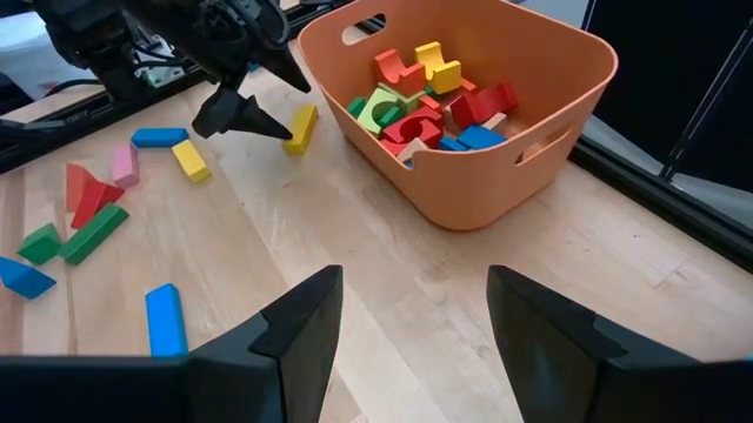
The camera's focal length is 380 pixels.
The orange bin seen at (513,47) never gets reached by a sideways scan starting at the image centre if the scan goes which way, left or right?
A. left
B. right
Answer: A. left
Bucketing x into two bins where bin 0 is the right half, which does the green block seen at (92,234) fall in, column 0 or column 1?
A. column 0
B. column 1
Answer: B. column 1
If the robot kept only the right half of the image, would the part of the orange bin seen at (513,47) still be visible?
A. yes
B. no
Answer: A. yes
